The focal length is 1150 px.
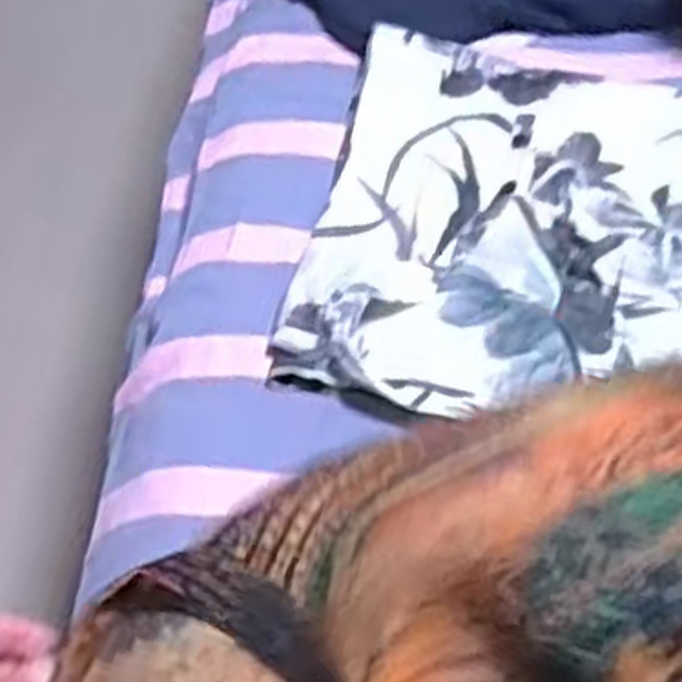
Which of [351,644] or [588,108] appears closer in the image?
[351,644]

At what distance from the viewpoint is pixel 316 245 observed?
75.7 centimetres

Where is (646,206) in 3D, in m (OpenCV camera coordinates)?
(0.199, -0.087, 0.758)

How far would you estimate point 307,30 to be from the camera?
2.954 feet

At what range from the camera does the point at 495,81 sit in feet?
2.672

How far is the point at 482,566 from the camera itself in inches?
16.26

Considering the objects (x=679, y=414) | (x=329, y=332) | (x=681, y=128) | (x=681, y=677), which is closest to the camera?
(x=681, y=677)

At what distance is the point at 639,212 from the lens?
29.68 inches

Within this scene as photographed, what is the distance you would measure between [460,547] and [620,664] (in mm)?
69

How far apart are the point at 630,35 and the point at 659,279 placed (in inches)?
10.17

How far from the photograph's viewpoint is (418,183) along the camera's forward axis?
77.4 centimetres

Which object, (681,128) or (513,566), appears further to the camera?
(681,128)

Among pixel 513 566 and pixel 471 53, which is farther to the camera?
pixel 471 53

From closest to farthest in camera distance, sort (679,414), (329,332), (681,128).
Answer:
(679,414), (329,332), (681,128)

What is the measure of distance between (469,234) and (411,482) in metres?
0.332

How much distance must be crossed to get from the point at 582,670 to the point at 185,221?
20.39 inches

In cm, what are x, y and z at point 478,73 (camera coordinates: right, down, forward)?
(9.7, -18.7, 82.0)

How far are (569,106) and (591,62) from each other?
0.080 meters

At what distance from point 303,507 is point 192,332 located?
0.995ft

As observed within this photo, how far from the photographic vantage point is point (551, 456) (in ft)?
1.420

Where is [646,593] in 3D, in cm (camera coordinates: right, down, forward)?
(10.6, 8.8, 39.5)

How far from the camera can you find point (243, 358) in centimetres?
71.9

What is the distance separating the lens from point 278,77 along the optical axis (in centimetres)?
87.4
